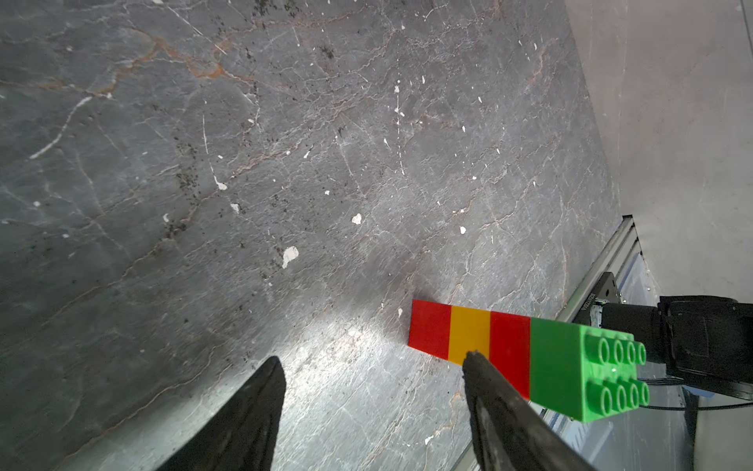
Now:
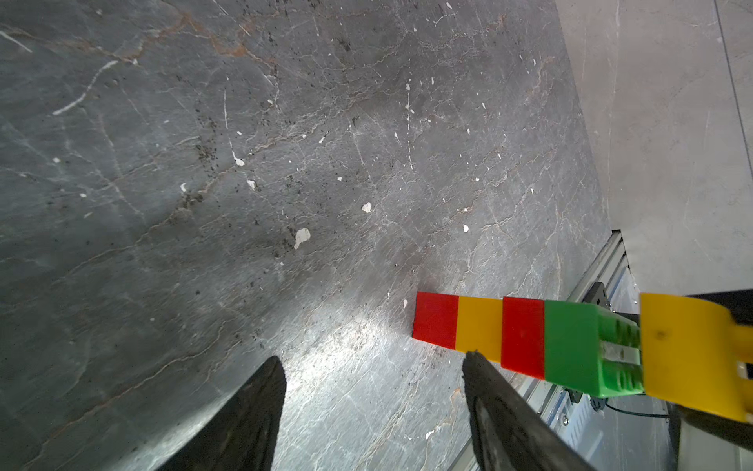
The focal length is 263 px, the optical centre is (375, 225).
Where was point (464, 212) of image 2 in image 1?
[461, 213]
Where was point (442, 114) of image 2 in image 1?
[435, 113]
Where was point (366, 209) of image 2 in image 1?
[356, 220]
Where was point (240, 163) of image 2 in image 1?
[223, 187]
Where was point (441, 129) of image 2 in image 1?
[433, 130]
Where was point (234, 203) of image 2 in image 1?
[219, 228]
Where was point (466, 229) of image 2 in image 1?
[463, 230]
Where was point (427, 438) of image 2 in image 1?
[427, 443]
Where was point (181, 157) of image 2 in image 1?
[162, 188]
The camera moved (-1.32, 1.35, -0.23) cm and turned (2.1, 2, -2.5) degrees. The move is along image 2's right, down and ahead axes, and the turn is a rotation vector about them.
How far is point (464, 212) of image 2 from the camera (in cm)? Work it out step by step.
Match in image 1: (461, 213)
Lens distortion: small
Corrected for the turn = (461, 213) rotated by (-2.1, -2, 2.5) degrees = (451, 226)
Disparity in y = 226 − 212 = 14 px
Pixels from centre = 226 − 225 = 1 px
Depth = (focal length × move down − pixels from centre × move ahead) ÷ disparity = (263 × 1.35 − 1 × (-0.23)) ÷ 14 = (355.05 − (-0.23)) ÷ 14 = 355.28 ÷ 14 = 25.4 cm
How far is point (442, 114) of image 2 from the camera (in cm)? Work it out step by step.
Match in image 1: (435, 113)
Lens distortion: small, but non-square pixels can throw off triangulation
Estimated depth ≈ 24.8 cm
